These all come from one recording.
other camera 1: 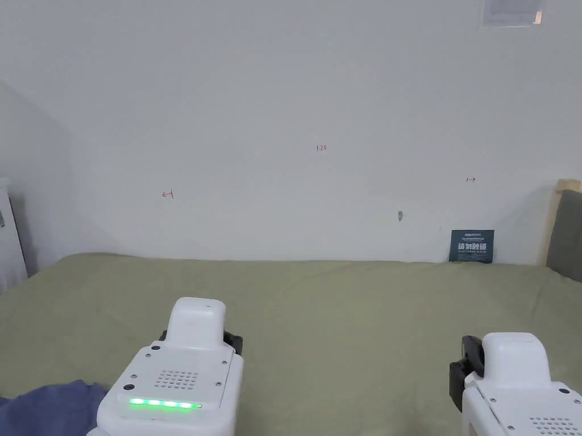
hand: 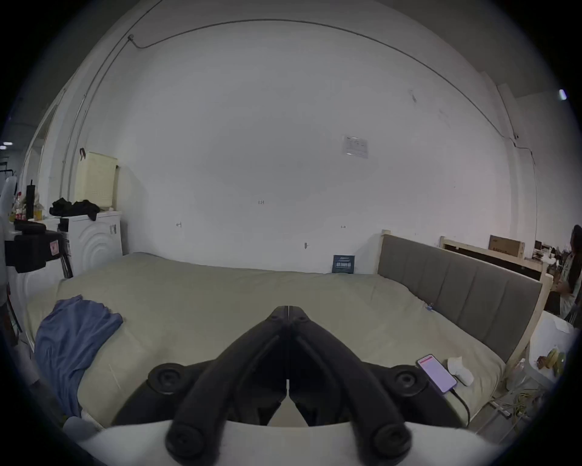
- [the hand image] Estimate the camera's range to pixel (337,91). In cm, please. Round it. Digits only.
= 109
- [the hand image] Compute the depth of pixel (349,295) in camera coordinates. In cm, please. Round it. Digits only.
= 84
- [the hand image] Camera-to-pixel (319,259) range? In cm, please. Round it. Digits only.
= 125
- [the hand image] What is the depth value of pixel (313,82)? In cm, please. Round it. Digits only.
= 107
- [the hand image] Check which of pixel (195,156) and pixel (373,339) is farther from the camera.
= pixel (195,156)
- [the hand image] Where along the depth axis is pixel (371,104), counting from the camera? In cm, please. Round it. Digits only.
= 112
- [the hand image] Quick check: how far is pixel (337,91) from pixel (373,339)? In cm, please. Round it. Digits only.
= 167
